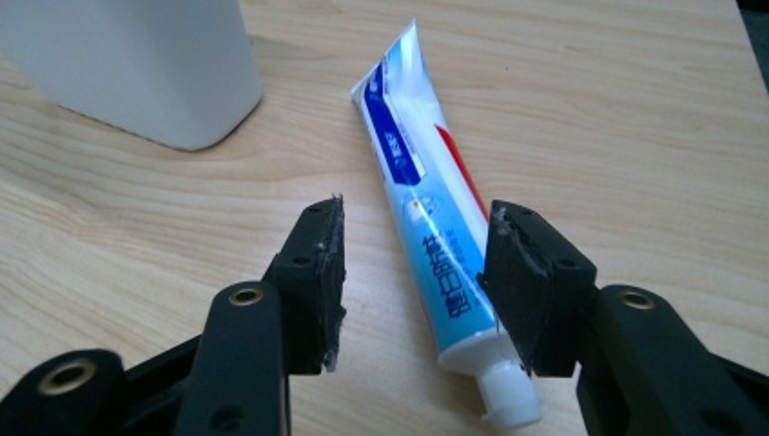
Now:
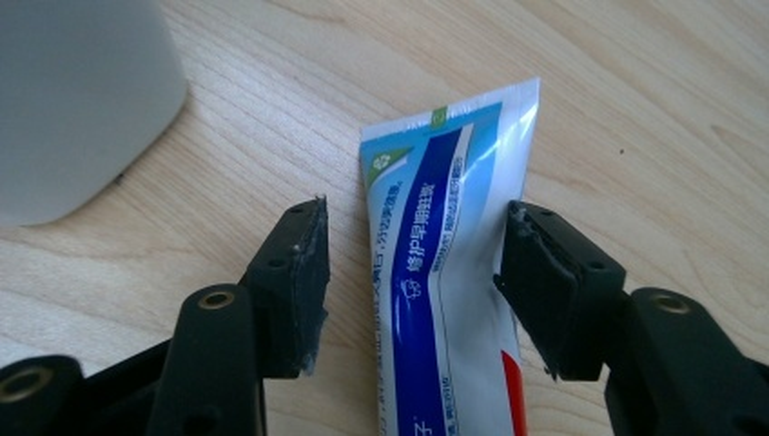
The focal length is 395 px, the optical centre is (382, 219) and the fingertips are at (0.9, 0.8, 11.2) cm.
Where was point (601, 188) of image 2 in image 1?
[499, 85]
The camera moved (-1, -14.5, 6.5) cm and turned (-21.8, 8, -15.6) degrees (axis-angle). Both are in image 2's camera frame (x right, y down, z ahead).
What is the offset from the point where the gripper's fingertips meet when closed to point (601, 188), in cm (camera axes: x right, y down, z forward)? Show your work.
Match in image 1: (499, 85)
Lens distortion: small
Corrected for the turn = (499, 85) rotated by (21.8, -8, 15.6) degrees = (519, -66)
Shift in y = -66 - 188 = -254 px
Pixels from centre = -66 - 219 = -285 px
Depth = (focal length * move down - pixels from centre * move ahead) / shift = (395 * (-14.5) - (-285) * 6.5) / (-254) = (-5727.5 - (-1852.5)) / (-254) = -3875 / (-254) = 15.3 cm
Right of the camera = (x - centre x) * depth / focal length = (601 - 382) * 15.3 / 395 = 8.5 cm
Down from the camera = (y - centre y) * depth / focal length = (188 - 219) * 15.3 / 395 = -1.2 cm
Offset = (right, down, depth) - fingertips = (8.5, -1.2, 15.3) - (0.9, 0.8, 11.2) = (7.6, -2.0, 4.1) cm
Between the fingers? no
